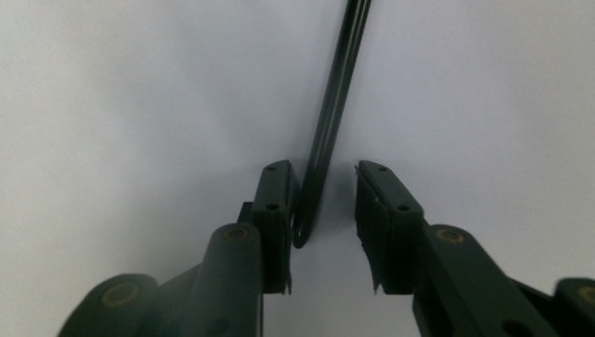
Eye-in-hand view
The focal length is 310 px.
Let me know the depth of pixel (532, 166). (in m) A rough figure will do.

0.11 metres.

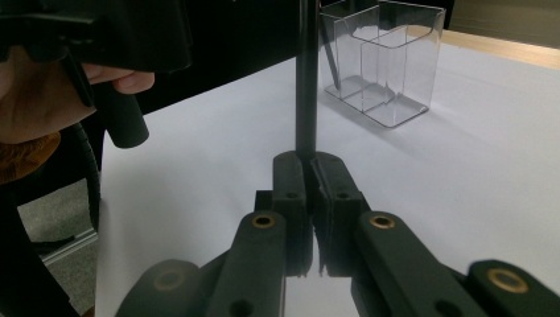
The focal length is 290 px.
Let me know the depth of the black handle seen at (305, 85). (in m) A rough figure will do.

0.08 metres.

